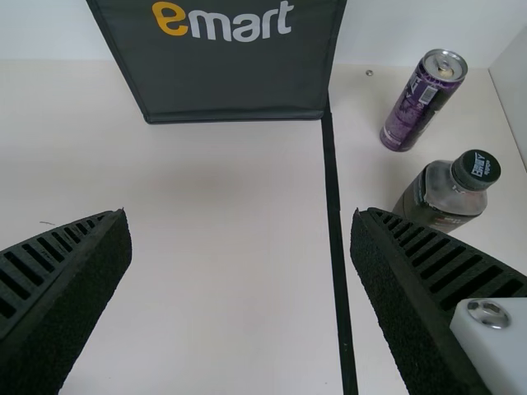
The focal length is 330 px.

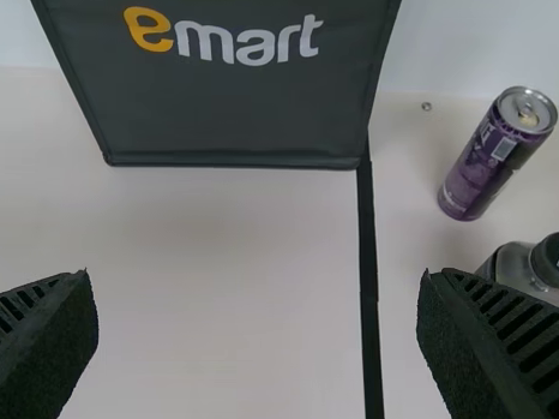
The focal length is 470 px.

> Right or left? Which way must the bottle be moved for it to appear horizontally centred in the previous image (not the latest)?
Left
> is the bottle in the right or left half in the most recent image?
Right
